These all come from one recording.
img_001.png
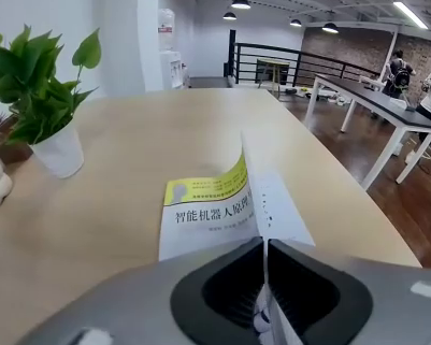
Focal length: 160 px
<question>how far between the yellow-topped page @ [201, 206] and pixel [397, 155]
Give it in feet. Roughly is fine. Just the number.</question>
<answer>9</answer>
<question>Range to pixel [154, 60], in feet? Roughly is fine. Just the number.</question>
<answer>4</answer>
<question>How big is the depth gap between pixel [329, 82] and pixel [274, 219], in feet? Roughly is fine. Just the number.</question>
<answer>3</answer>
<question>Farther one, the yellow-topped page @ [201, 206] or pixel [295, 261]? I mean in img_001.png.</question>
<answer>yellow-topped page @ [201, 206]</answer>
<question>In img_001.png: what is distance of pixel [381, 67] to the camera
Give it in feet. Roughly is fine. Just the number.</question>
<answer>8</answer>
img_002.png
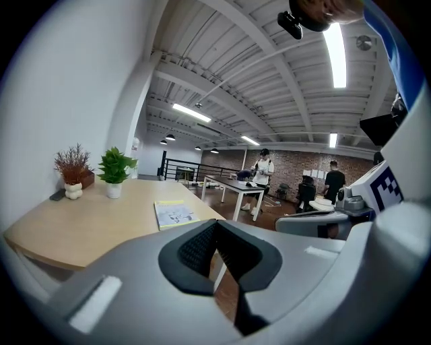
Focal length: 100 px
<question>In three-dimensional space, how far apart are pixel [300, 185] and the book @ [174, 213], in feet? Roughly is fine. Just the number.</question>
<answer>8</answer>
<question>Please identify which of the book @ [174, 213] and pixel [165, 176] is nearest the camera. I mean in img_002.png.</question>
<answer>book @ [174, 213]</answer>
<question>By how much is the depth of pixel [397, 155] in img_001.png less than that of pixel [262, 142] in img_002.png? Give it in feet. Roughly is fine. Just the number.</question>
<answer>12</answer>
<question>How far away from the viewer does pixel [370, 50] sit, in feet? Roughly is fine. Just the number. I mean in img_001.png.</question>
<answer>8</answer>
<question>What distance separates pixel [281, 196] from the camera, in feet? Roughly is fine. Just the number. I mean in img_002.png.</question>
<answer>14</answer>
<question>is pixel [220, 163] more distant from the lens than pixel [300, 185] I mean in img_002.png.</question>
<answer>yes</answer>
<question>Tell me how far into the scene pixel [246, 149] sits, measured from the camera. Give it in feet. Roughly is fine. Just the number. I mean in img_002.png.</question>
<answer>19</answer>
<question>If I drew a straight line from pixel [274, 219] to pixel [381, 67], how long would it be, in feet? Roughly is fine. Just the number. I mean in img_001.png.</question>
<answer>19</answer>
